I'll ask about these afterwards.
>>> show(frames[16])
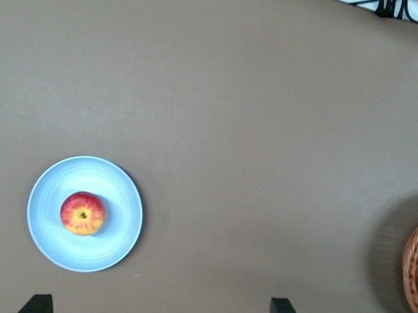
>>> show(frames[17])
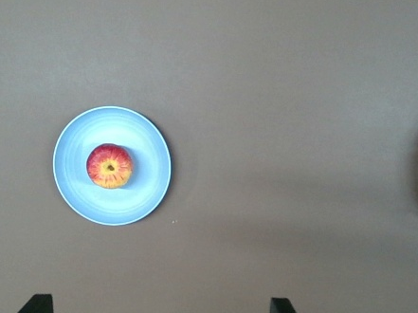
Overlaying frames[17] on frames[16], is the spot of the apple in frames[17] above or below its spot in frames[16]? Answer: above
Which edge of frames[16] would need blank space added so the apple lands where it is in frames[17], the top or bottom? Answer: bottom
